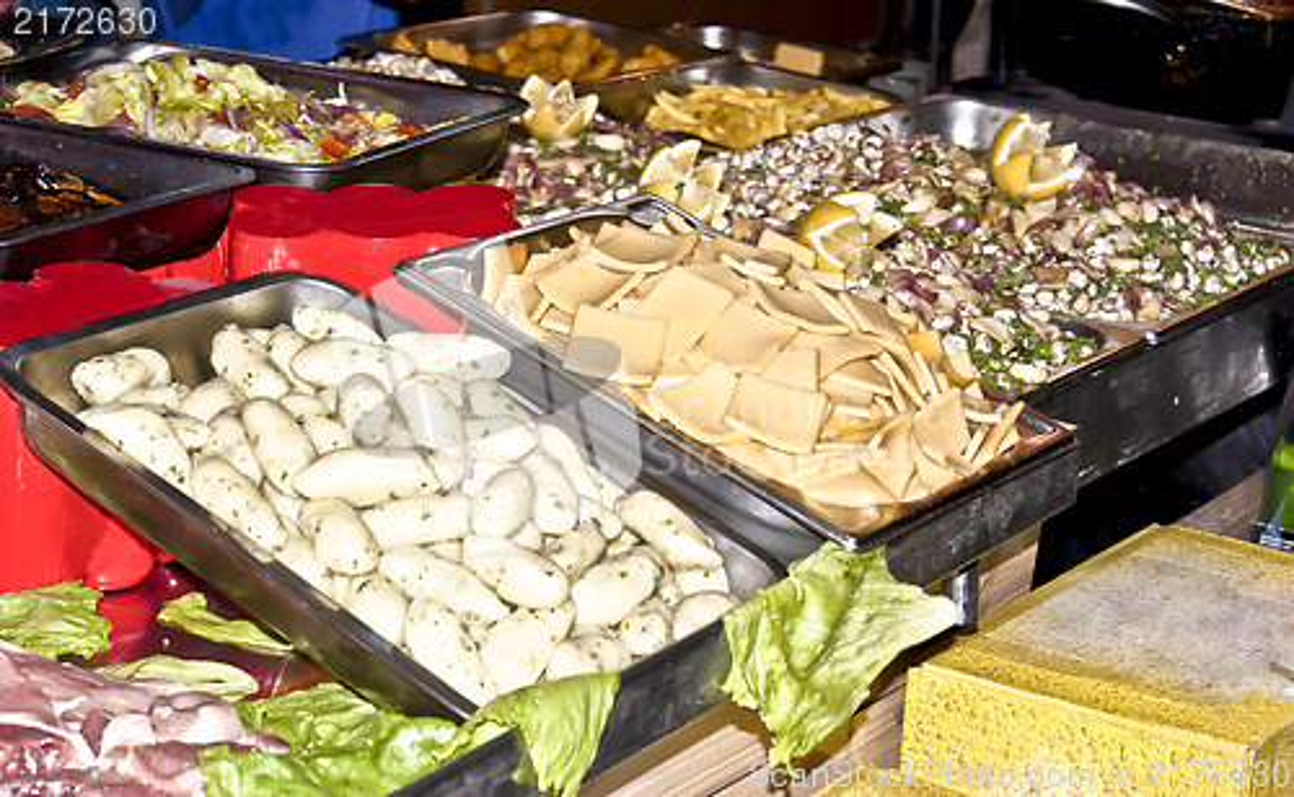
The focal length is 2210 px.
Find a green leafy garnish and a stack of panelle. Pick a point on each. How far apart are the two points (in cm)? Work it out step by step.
Green leafy garnish: pixel (824, 643), depth ~ 134.4 cm
Stack of panelle: pixel (762, 358), depth ~ 147.2 cm
Offset in the image plane ~ 17.8 cm
Depth offset = 147.2 - 134.4 = 12.8 cm
Straight-line distance = sqrt(offset in the image plane**2 + depth offset**2) = sqrt(17.8**2 + 12.8**2) = 21.9 cm
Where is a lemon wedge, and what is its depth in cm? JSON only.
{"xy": [844, 229], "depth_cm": 190.5}
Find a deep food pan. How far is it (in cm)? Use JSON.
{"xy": [764, 500], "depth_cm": 139.6}
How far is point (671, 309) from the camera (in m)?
1.518
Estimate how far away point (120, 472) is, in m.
1.344
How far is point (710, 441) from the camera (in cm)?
143.6
